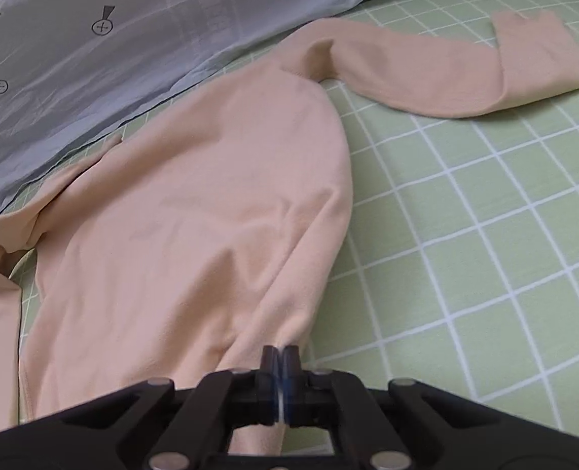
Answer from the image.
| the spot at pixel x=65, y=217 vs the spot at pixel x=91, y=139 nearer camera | The spot at pixel x=65, y=217. |
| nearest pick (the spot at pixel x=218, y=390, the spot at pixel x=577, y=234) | The spot at pixel x=218, y=390. |
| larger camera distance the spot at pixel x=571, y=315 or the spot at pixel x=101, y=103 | The spot at pixel x=101, y=103. |
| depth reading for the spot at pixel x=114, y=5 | 36.0 cm. |
